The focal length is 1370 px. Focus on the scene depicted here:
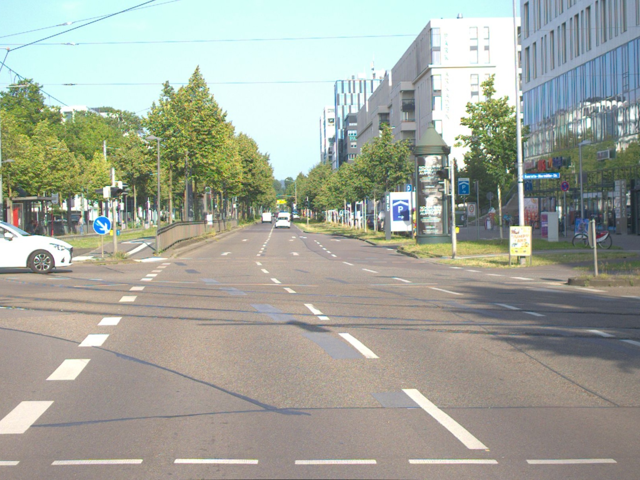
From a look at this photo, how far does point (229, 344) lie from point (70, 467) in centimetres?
717

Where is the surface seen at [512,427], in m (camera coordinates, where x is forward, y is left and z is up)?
(9.66, -1.35, -1.30)

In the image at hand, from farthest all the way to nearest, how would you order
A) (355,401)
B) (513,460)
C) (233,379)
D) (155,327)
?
(155,327) → (233,379) → (355,401) → (513,460)

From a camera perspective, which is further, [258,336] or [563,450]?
[258,336]

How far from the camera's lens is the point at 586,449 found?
28.7 feet

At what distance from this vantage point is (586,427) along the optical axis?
965 cm

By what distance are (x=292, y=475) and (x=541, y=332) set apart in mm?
9119

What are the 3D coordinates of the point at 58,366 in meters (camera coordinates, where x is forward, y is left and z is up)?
(13.29, 2.55, -1.22)

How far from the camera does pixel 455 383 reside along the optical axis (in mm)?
11980

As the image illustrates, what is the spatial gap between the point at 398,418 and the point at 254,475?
2.35 m

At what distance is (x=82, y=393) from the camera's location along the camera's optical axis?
11353 millimetres

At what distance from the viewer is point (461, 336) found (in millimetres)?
16277

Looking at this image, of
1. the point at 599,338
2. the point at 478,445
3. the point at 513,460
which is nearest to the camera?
the point at 513,460

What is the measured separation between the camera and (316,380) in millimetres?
12083

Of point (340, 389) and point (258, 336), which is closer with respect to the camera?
point (340, 389)

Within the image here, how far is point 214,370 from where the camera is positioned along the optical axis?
12.9 meters

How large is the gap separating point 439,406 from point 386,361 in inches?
119

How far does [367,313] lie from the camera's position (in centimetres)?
1977

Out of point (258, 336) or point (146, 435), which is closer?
point (146, 435)

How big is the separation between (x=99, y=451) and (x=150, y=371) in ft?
13.5

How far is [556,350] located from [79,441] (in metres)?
6.97

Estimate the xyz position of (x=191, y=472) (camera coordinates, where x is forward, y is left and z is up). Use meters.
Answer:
(7.93, 0.74, -1.34)

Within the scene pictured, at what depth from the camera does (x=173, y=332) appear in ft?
55.9
